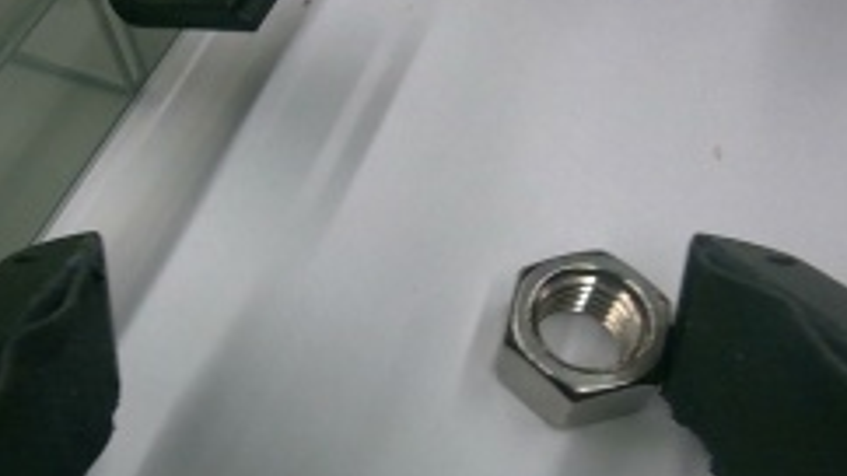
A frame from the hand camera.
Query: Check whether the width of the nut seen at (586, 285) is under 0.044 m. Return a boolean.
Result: true
